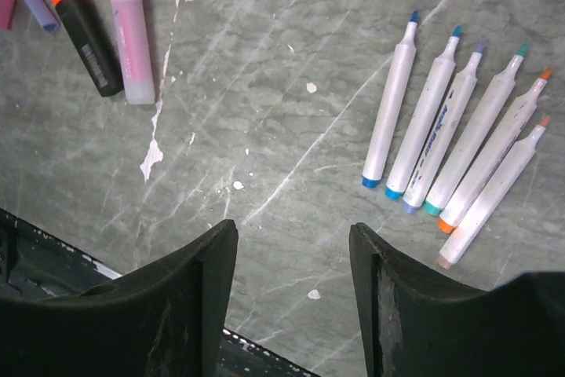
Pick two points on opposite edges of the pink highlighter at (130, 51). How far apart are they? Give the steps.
Physical span ≈ 2.2 cm
Endpoints: (118, 53), (148, 49)
Span in the image = √((148 - 118)² + (53 - 49)²) = 30 px
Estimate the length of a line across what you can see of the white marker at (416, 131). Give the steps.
Physical span ≈ 11.1 cm
Endpoints: (391, 198), (458, 26)
Span in the image = √((458 - 391)² + (198 - 26)²) = 185 px
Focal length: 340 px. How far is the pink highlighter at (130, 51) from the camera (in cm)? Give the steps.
Depth = focal length × physical span / span in the image = 340 × 2.2 / 30 = 24.9 cm
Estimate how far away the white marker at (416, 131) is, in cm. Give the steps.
Depth = focal length × physical span / span in the image = 340 × 11.1 / 185 = 20.4 cm
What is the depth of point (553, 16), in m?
0.189
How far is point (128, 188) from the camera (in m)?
0.302
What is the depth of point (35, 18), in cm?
28.6
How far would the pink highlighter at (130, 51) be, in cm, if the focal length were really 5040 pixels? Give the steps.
Depth = focal length × physical span / span in the image = 5040 × 2.2 / 30 = 369.6 cm
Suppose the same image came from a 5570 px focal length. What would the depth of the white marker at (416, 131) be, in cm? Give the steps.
Depth = focal length × physical span / span in the image = 5570 × 11.1 / 185 = 334.2 cm
